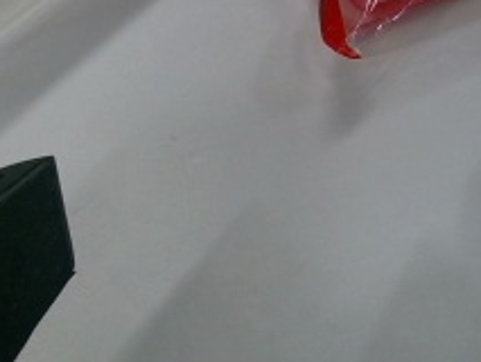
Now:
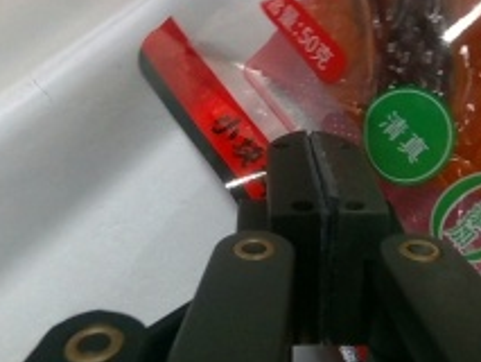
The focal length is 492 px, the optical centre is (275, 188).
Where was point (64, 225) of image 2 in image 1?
[114, 35]
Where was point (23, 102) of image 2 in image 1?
out of view
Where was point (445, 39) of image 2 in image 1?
out of view
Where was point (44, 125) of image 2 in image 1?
out of view
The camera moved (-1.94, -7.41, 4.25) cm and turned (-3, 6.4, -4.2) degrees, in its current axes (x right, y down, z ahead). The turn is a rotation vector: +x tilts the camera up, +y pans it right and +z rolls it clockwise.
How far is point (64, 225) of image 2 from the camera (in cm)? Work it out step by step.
Same point in image 1: (114, 35)
Lens distortion: small
Without the rotation = (114, 35) rotated by (3, -6.4, 4.2) degrees = (60, -15)
Shift in y = -15 − 225 = -240 px
Pixels from centre = -15 − 188 = -203 px
Depth = (focal length × move down − pixels from centre × move ahead) / shift = (492 × (-7.41) − (-203) × 4.25) / (-240) = (-3645.72 − (-862.75)) / (-240) = -2782.97 / (-240) = 11.6 cm
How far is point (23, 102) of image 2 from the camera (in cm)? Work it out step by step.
Same point in image 1: out of view, so can't triangulate
Depth by eye ≈ 12.8 cm
